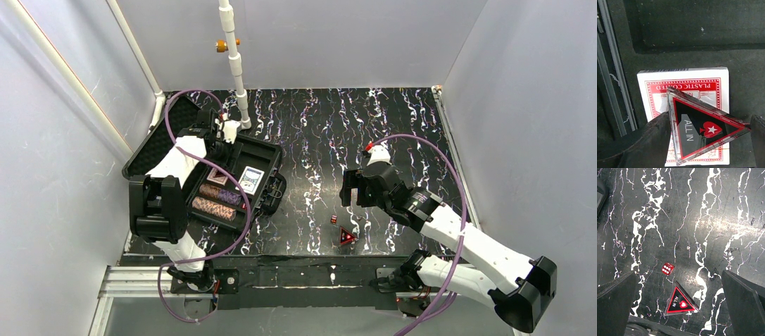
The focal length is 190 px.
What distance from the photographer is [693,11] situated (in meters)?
0.145

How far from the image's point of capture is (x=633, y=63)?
145 millimetres

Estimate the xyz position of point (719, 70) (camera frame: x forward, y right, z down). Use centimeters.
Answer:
(13.2, 2.7, -0.9)

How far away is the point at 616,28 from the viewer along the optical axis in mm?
138

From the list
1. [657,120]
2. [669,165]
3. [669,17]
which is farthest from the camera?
[669,165]

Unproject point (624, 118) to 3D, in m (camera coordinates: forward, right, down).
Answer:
(0.164, -0.045, 0.028)

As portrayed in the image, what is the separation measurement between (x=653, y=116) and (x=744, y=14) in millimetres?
104

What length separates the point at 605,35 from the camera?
0.464ft

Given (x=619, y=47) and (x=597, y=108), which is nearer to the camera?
(x=619, y=47)

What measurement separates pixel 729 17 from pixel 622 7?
0.074 meters

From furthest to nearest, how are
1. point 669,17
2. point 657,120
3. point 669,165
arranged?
1. point 669,165
2. point 669,17
3. point 657,120

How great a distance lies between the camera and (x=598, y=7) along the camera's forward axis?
135 mm

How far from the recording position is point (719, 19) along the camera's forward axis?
14.4 cm

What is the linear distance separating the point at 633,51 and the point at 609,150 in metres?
0.078

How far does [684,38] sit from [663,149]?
0.274 ft

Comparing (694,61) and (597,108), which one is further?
(597,108)

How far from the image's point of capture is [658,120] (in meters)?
0.126

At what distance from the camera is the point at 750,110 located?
14.6cm

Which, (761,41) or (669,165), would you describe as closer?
(761,41)

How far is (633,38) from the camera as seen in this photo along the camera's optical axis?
0.467 ft

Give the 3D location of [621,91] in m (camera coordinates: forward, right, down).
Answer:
(0.155, -0.044, 0.006)

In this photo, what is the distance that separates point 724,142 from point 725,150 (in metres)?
0.024

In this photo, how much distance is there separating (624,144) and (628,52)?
0.074 meters
